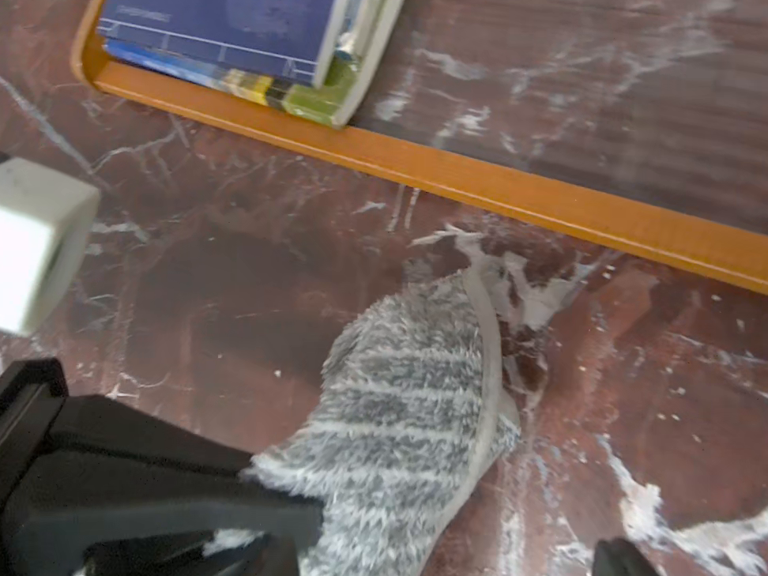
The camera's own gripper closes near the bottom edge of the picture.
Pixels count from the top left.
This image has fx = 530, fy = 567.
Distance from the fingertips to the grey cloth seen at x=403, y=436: 79 mm.
